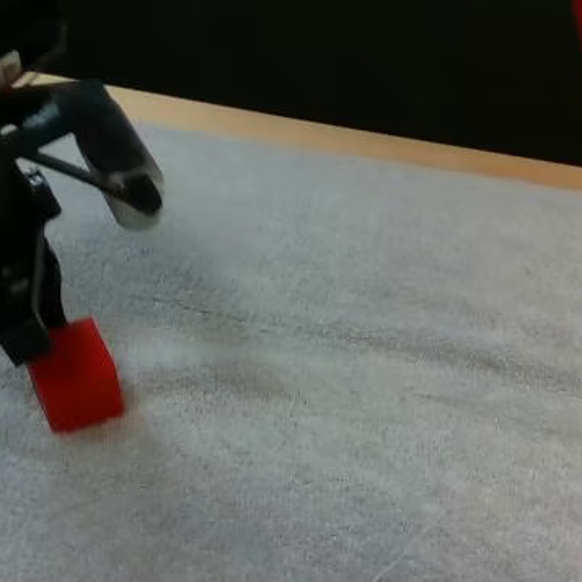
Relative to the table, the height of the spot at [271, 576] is 0 centimeters.
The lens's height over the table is 35 centimeters.
